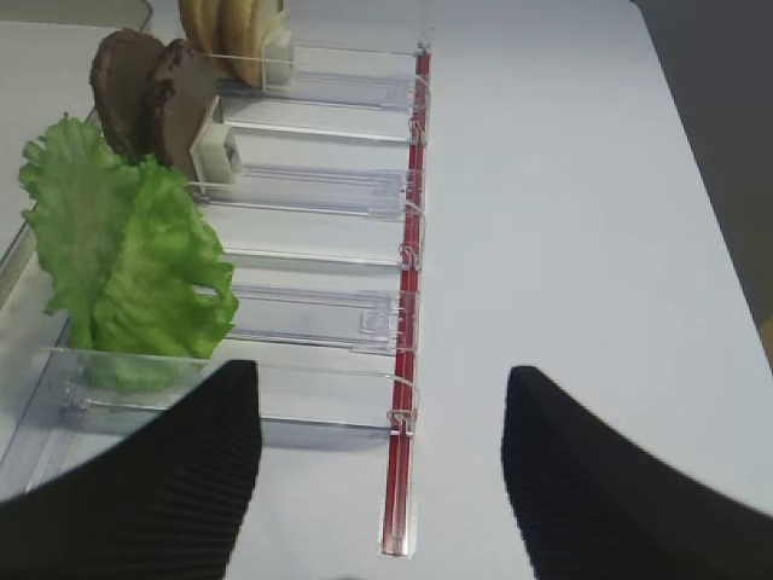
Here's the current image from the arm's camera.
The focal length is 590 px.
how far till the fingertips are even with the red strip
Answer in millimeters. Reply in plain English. The red strip lies ahead of the gripper tips, along the gripper axis, by 100 millimetres.
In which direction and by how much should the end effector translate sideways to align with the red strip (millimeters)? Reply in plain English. Measured left/right from the fingertips, the red strip sits 4 millimetres right.
